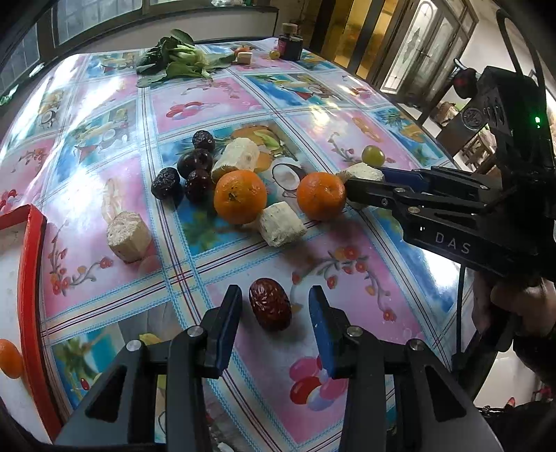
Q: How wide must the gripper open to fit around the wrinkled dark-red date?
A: In reality, the wrinkled dark-red date is 0.021 m wide.
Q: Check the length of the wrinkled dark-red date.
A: End to end, the wrinkled dark-red date spans about 0.032 m.
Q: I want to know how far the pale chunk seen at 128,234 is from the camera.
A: Relative to the camera, the pale chunk seen at 128,234 sits at a depth of 0.110 m.
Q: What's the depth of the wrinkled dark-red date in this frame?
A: The z-distance from the camera to the wrinkled dark-red date is 0.113 m.
